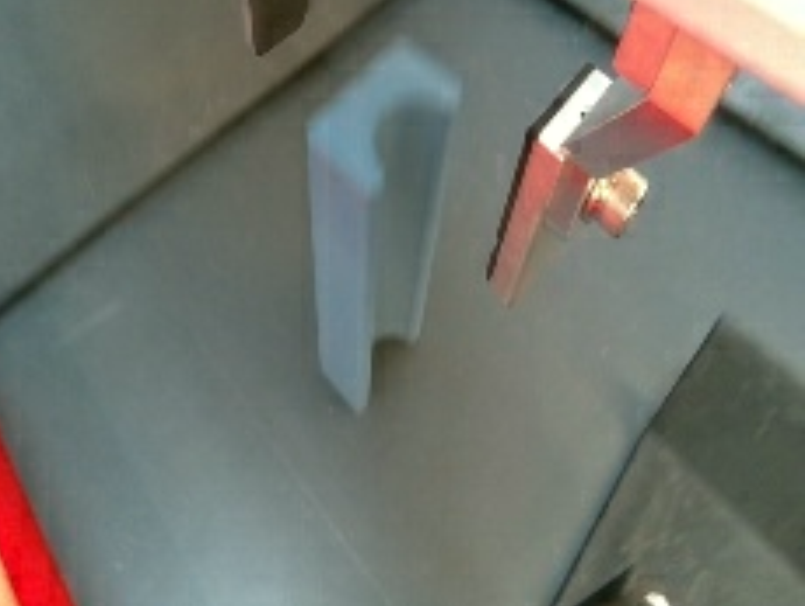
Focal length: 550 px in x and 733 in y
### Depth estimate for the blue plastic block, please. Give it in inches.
5.5 in

